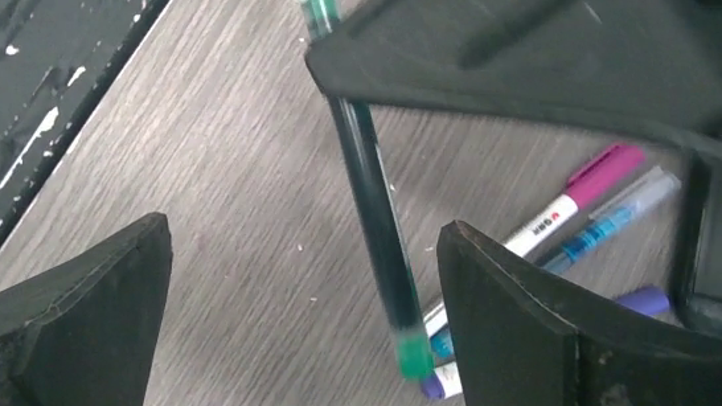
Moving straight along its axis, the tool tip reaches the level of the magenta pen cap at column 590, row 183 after 8 cm.
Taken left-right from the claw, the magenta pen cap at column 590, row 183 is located 13 cm right.
